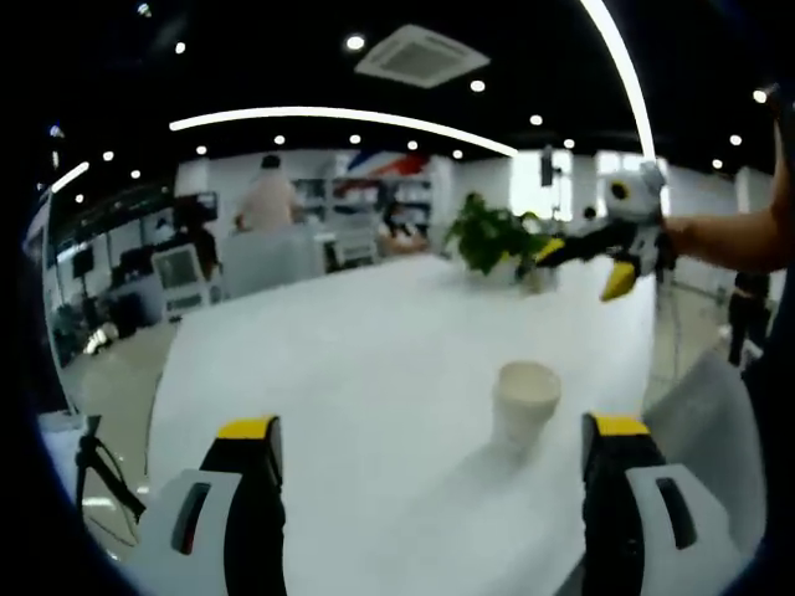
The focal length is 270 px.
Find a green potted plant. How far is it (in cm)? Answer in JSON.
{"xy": [491, 236], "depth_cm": 77.5}
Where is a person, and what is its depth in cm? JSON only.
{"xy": [267, 199], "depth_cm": 190.0}
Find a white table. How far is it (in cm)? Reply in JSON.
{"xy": [348, 360], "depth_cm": 49.6}
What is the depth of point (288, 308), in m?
0.769
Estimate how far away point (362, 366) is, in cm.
47.8
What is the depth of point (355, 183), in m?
5.113
